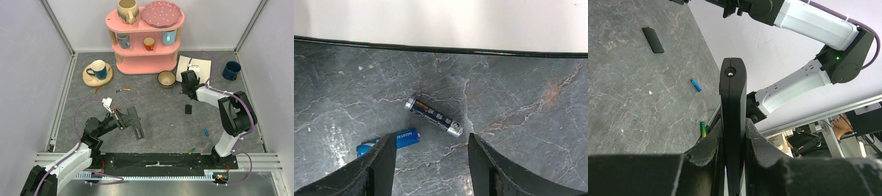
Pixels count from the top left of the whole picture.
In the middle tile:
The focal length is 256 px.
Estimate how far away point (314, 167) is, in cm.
17.7
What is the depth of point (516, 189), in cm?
7.1
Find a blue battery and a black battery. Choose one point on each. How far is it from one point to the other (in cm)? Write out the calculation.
Blue battery: pixel (407, 138), depth ≈ 17.1 cm
Black battery: pixel (434, 116), depth ≈ 16.9 cm
Gap across the image ≈ 2.3 cm
Depth gap = 17.1 - 16.9 = 0.2 cm
Total distance = √(gap across the image² + depth gap²) = √(2.3² + 0.2²) = 2.3 cm
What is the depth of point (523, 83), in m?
0.181
